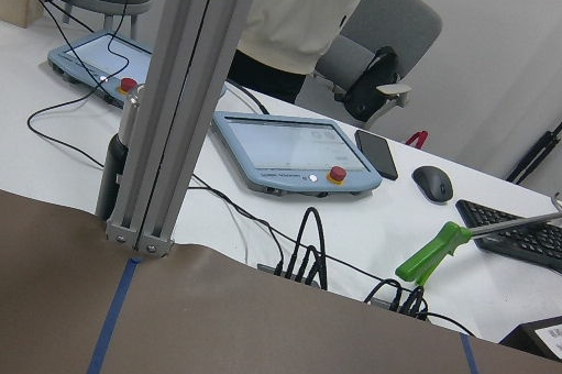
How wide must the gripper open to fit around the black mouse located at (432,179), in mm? 80 mm
